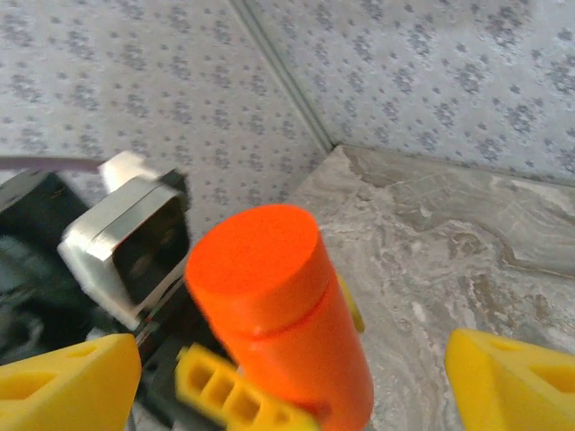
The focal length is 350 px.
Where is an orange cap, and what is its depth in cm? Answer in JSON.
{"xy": [260, 269], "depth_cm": 10.8}
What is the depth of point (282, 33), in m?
0.72
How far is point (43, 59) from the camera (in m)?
0.59
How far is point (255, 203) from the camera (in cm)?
87.5
